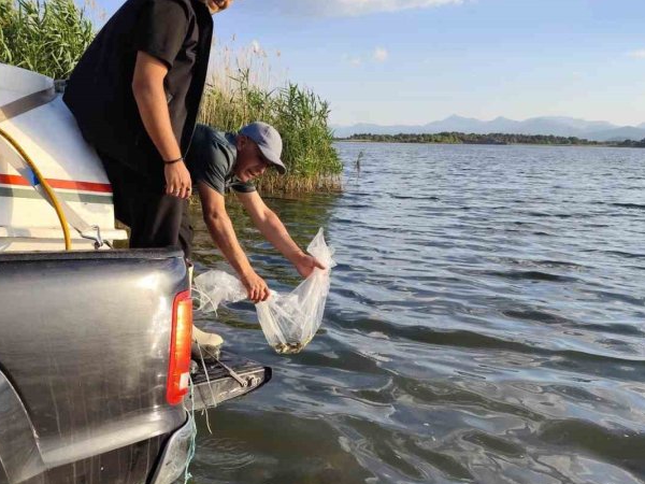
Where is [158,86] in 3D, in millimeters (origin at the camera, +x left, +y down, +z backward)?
(679, -643, -2588)

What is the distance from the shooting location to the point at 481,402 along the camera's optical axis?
13.2 ft

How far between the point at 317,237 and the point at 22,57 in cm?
462

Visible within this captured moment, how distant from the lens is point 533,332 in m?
5.37

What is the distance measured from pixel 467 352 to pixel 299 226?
591 centimetres

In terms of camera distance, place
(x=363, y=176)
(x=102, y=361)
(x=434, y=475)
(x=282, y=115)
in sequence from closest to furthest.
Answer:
(x=102, y=361) < (x=434, y=475) < (x=282, y=115) < (x=363, y=176)

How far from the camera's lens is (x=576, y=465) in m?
3.39

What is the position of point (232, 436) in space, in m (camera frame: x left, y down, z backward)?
(0.49, 1.06, -3.46)

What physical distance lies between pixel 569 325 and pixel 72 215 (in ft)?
15.2

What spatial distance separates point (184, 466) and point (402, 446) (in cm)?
164

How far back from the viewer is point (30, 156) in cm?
217

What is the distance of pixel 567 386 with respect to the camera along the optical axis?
433 cm

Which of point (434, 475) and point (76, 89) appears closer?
point (76, 89)

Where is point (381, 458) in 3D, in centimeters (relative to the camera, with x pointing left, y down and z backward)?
(-30, 113, -334)

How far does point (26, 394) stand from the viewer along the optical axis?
5.52 feet

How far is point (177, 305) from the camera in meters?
2.01

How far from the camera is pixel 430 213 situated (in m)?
13.4

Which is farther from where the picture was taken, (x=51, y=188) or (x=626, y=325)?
(x=626, y=325)

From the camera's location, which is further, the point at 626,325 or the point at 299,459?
the point at 626,325

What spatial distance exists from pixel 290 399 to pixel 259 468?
2.60 feet

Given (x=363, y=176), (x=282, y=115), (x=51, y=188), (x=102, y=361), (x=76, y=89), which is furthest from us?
(x=363, y=176)

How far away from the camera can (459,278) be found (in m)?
7.24

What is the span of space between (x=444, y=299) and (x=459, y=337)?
1127 mm
